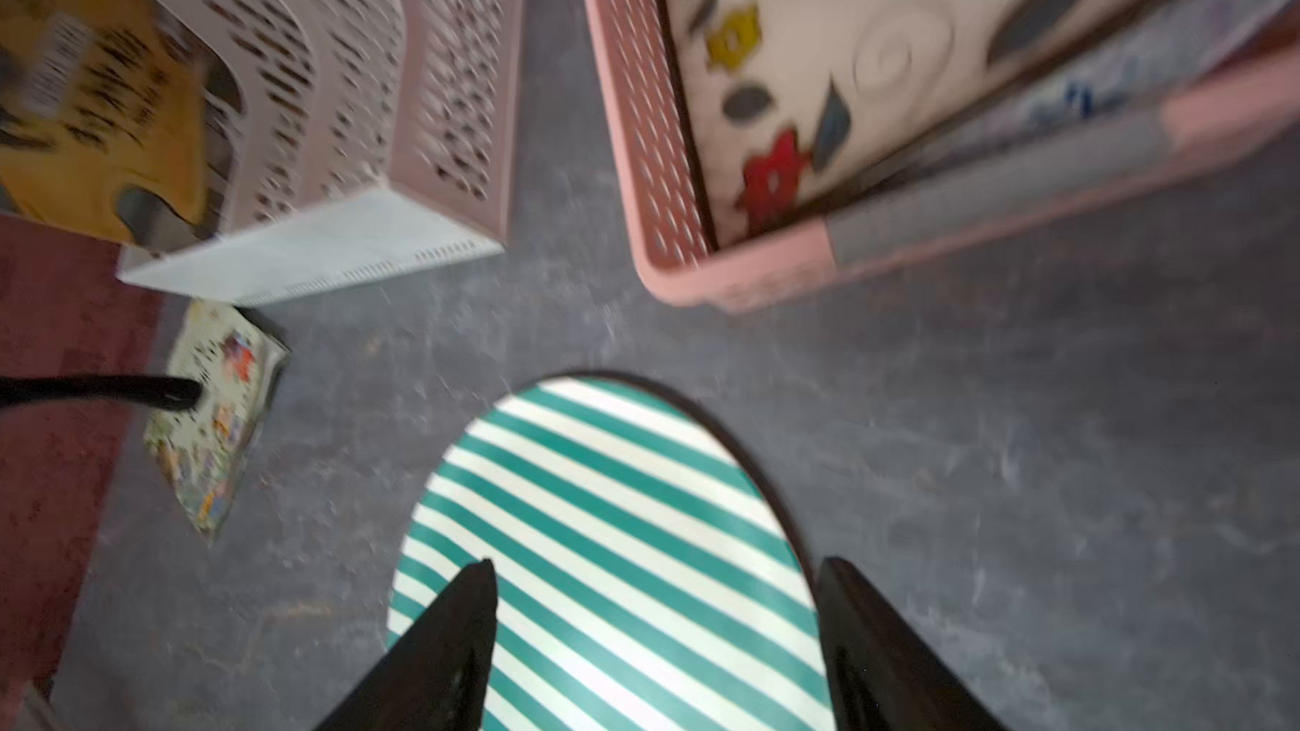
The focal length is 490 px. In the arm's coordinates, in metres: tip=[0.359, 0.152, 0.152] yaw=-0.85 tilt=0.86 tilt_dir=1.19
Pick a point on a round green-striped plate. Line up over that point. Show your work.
Round green-striped plate: at (655, 650)
Spot straight below the gripper: (801, 521)
Error right in the picture ≈ -0.069 m
Error up in the picture ≈ -0.055 m
Picture right, in the arm's axes = (cos(yaw), sin(yaw)) = (cos(-0.85), sin(-0.85)) = (0.660, -0.751)
Picture up, in the arm's axes = (-sin(yaw), cos(yaw)) = (0.751, 0.660)
Move = error right × picture right + error up × picture up = -0.069 × (0.660, -0.751) + (-0.055) × (0.751, 0.660) = (-0.087, 0.016) m
New position = tip + move = (0.359, 0.152) + (-0.087, 0.016) = (0.272, 0.168) m
Length of the move = √((-0.087)² + 0.016²) = 0.088 m
Lined up to begin with (within 0.02 m)? 0.088 ≥ 0.02, so no
